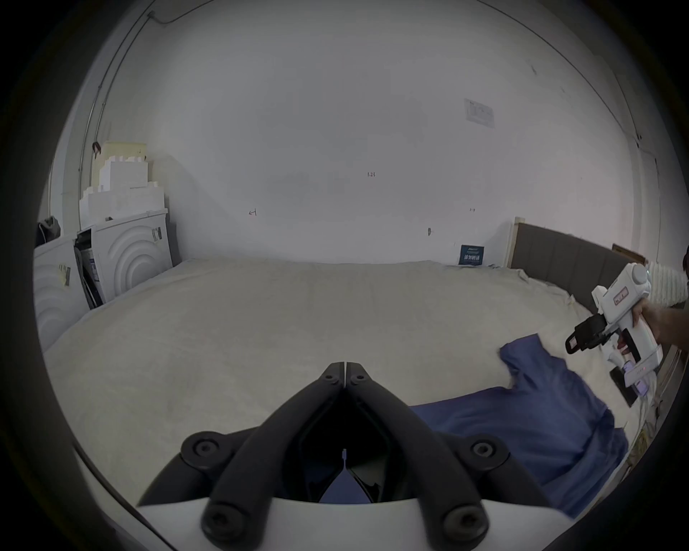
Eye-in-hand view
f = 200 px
[INFO] farther from viewpoint the spot at pixel (x=191, y=321) vs the spot at pixel (x=497, y=355): spot at pixel (x=191, y=321)
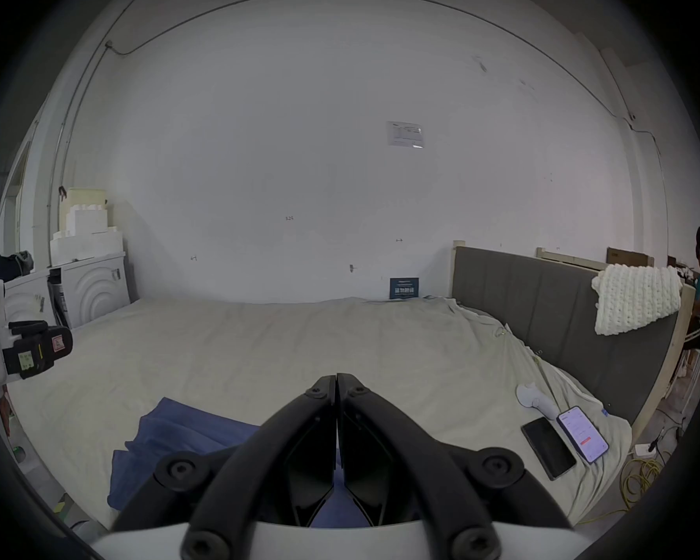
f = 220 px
[INFO] farther from viewpoint the spot at pixel (x=464, y=391) vs the spot at pixel (x=320, y=239): spot at pixel (x=320, y=239)
